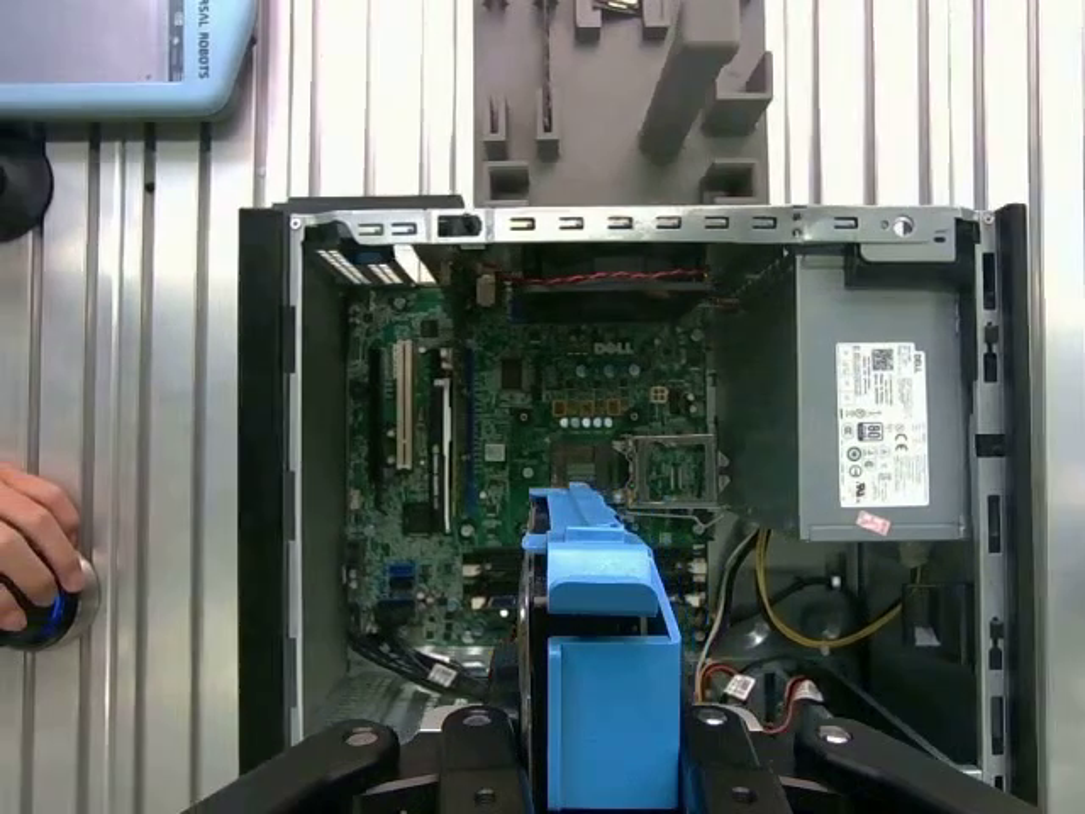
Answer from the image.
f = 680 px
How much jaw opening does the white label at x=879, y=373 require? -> roughly 4.2cm
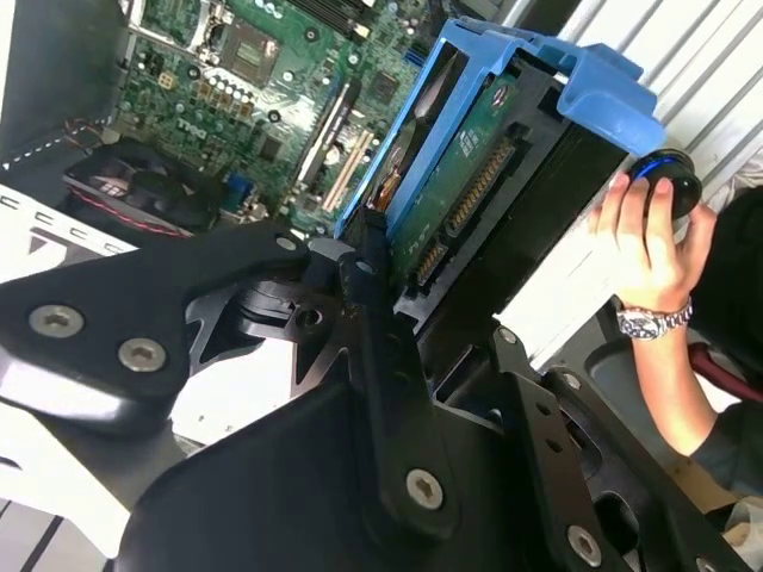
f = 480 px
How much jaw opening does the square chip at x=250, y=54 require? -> roughly 4.2cm
